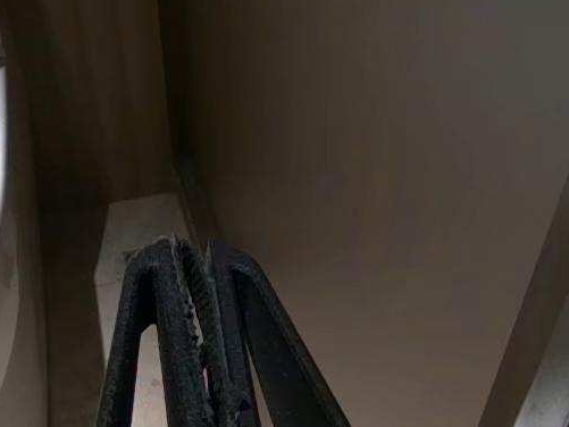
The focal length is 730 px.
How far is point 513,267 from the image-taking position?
24.8 centimetres

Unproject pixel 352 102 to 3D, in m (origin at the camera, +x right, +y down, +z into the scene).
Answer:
(0.032, -0.056, 0.398)

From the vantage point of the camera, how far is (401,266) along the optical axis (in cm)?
35.6

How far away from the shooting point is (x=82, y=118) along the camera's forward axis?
3.716ft

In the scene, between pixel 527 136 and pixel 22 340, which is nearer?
pixel 527 136

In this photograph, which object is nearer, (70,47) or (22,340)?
(22,340)

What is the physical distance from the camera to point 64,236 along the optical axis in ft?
3.822

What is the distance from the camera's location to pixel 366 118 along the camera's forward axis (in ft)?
1.250

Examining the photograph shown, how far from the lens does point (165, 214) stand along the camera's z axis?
3.986 feet

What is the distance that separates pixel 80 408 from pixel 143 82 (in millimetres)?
509

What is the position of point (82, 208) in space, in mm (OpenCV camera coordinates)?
(-347, -11, 1224)

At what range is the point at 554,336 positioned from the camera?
0.743ft

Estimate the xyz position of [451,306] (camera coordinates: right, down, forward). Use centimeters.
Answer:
(6.3, 3.7, 30.1)

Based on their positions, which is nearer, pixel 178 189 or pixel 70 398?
pixel 70 398

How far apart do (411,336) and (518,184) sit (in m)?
0.130

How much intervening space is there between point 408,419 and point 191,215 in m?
0.851

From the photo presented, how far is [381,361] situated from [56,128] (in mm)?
860

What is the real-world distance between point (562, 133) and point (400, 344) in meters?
0.180

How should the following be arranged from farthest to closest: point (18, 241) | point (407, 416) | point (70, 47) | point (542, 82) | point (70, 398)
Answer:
point (70, 47) > point (70, 398) > point (18, 241) > point (407, 416) > point (542, 82)

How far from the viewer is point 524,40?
0.748 ft

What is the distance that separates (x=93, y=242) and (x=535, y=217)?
3.292 ft

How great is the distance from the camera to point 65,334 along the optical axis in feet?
3.286

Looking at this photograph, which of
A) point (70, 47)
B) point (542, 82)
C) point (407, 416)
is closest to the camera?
point (542, 82)
